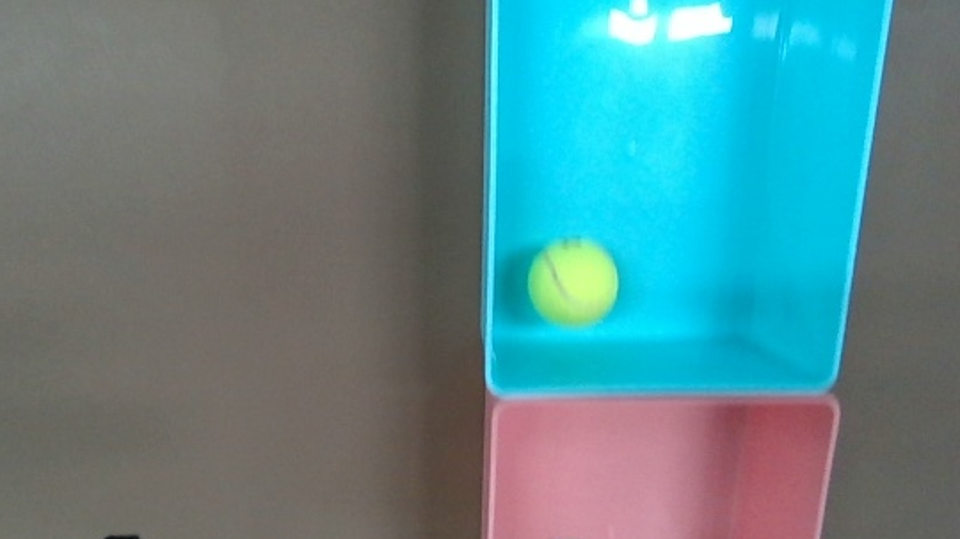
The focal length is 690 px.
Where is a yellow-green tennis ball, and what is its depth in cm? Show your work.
Location: (575, 283)
Opposite edges: (528, 283), (617, 283)
Apparent size = 617 - 528 = 89 px
True size ≈ 6.4 cm
Depth = focal length * true size / apparent size = 690 * 6.4 / 89 = 49.6 cm
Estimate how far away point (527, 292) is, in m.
0.551
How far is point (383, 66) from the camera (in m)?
0.511
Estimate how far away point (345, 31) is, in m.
0.505
